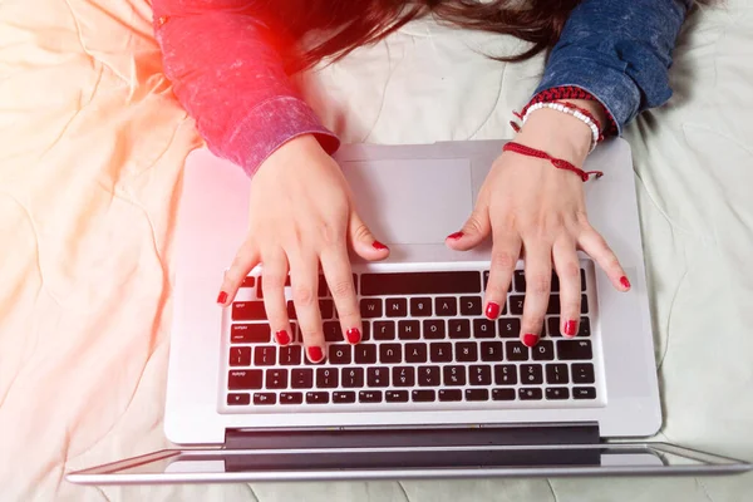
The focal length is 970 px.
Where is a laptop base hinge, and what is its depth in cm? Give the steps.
Location: (413, 437)
Edge pixels: (225, 441), (598, 433)
Apparent span = sqrt((598 - 225)^2 + (441 - 433)^2) = 373 px
Physical span ≈ 26.8 cm
Distance from the camera = focal length * physical span / apparent span = 970 * 26.8 / 373 = 69.7 cm
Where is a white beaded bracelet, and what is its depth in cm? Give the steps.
Location: (570, 113)
Edge pixels: (532, 104), (600, 132)
Apparent span = sqrt((600 - 532)^2 + (132 - 104)^2) = 74 px
Physical span ≈ 5.6 cm
Distance from the camera = focal length * physical span / apparent span = 970 * 5.6 / 74 = 73.4 cm
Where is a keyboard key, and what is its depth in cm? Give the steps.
Location: (419, 284)
Edge pixels: (360, 285), (480, 281)
Apparent span = sqrt((480 - 360)^2 + (285 - 281)^2) = 120 px
Physical span ≈ 8.9 cm
Distance from the camera = focal length * physical span / apparent span = 970 * 8.9 / 120 = 71.9 cm
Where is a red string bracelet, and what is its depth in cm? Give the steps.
Location: (551, 160)
Edge pixels: (505, 144), (600, 177)
Apparent span = sqrt((600 - 505)^2 + (177 - 144)^2) = 101 px
Physical span ≈ 7.7 cm
Distance from the camera = focal length * physical span / apparent span = 970 * 7.7 / 101 = 74.0 cm
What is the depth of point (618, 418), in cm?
69.5
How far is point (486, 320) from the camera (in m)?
0.709
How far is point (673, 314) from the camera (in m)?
0.734
